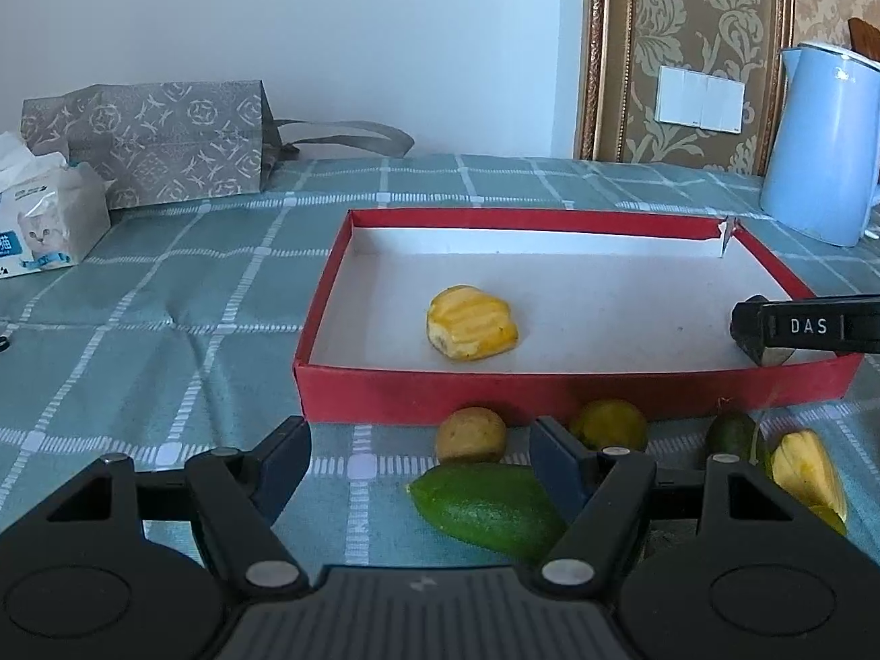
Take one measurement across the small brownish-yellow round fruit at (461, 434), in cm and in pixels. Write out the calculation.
Actual size ≈ 2.8 cm
Edges: (436, 434), (505, 434)
Apparent size = 505 - 436 = 69 px
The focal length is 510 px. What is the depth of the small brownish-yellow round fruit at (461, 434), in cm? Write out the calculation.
Distance = focal length · actual size / apparent size = 510 · 2.8 / 69 = 20.7 cm
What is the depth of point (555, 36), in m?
0.696
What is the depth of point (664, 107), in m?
0.669
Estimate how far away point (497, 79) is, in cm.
72.8
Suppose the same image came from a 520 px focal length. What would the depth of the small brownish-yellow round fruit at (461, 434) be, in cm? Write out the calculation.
Distance = focal length · actual size / apparent size = 520 · 2.8 / 69 = 21.1 cm
